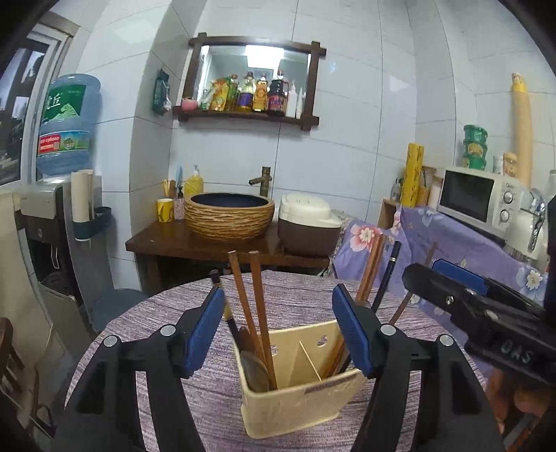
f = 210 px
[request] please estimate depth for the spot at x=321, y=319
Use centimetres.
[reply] Roughly 43.5cm.
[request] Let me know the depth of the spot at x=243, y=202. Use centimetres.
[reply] Roughly 100.0cm.
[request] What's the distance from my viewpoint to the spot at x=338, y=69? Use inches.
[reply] Roughly 36.6in.
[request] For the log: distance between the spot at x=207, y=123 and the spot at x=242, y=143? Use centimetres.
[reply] Roughly 22.3cm.
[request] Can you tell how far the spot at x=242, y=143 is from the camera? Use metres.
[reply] Roughly 1.036m.
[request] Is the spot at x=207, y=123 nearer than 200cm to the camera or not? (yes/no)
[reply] Yes.
